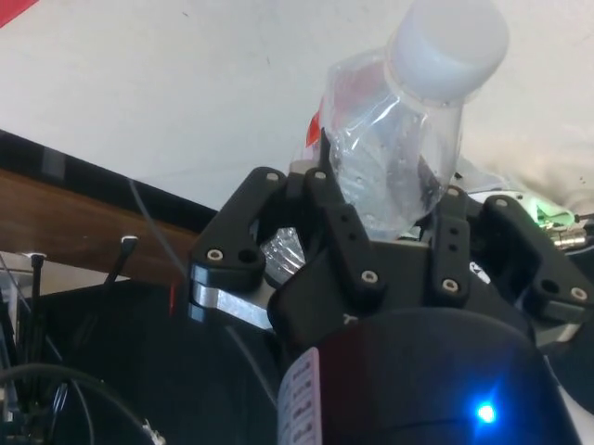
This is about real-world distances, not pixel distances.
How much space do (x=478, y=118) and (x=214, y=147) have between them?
0.947 feet

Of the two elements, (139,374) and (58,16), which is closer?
(58,16)

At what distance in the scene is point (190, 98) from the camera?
1.776 ft

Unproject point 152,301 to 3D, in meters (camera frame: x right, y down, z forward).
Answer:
(-0.400, 0.189, 1.550)

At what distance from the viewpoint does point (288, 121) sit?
0.590 metres

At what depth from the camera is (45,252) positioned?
118.7 centimetres

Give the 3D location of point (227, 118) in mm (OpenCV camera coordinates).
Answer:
(-73, -118, 581)

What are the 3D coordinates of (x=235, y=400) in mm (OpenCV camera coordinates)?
(-156, 414, 1394)

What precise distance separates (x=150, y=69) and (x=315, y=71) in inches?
5.65

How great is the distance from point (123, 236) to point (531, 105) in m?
0.781

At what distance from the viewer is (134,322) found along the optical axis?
156.3cm

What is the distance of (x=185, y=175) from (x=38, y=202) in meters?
0.331

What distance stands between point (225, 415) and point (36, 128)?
0.988m

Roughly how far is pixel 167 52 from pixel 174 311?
1.128 meters

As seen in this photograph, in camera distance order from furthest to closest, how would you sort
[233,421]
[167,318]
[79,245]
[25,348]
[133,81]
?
[167,318], [233,421], [79,245], [25,348], [133,81]

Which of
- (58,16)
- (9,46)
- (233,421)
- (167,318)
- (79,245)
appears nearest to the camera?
(58,16)

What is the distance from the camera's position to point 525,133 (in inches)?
24.56

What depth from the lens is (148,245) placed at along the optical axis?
1.144 metres

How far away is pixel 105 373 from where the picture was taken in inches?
61.91

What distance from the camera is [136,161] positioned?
2.214ft

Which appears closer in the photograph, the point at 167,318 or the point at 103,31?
the point at 103,31

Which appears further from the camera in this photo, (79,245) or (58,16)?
(79,245)

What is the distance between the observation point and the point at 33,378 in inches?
38.71
